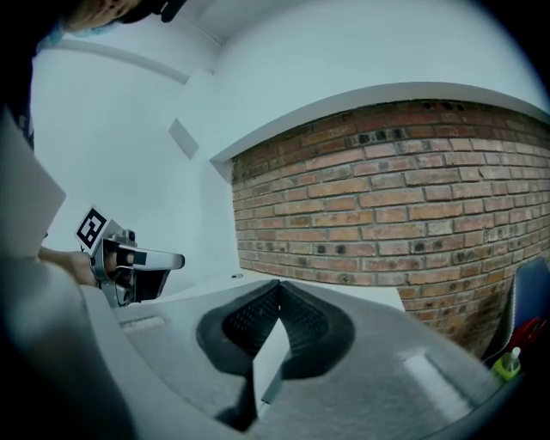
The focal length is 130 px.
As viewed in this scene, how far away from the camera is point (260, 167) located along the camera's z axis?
2.199 feet

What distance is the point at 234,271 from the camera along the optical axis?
716mm

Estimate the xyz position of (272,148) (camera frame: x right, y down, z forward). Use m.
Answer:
(-0.016, -0.354, 0.626)

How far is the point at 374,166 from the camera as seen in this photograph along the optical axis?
391mm

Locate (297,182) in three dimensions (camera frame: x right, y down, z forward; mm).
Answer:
(96, -151, 560)

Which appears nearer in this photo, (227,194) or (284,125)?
(284,125)

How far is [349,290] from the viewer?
41.3 centimetres

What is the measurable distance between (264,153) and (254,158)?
69 millimetres

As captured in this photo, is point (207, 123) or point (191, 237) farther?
point (207, 123)

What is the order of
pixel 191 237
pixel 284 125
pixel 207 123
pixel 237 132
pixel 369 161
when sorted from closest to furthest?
pixel 369 161, pixel 284 125, pixel 237 132, pixel 191 237, pixel 207 123

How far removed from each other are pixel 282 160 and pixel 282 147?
68 millimetres

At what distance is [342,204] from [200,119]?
37.39 inches

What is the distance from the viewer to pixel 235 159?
2.561ft

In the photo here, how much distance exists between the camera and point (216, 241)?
689 mm

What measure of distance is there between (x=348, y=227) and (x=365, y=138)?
35.1cm

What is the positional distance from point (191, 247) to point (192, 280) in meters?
0.167

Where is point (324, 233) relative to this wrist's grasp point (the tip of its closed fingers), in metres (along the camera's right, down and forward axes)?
(0.201, 0.013, 0.396)

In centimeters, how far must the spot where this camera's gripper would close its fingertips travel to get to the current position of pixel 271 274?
59.9

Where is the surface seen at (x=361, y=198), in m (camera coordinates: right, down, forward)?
(0.312, -0.069, 0.424)

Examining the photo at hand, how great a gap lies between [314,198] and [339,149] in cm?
22.8

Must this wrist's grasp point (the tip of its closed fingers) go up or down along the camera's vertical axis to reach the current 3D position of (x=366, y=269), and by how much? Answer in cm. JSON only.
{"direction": "down", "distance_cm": 14.5}

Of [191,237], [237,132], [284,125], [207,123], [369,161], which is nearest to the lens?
[369,161]

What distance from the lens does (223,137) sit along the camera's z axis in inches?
23.56

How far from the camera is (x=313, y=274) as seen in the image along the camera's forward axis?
1.730 feet

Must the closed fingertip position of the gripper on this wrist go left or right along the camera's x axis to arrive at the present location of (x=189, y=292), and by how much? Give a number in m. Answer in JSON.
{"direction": "left", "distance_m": 0.382}

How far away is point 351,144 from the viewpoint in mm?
428
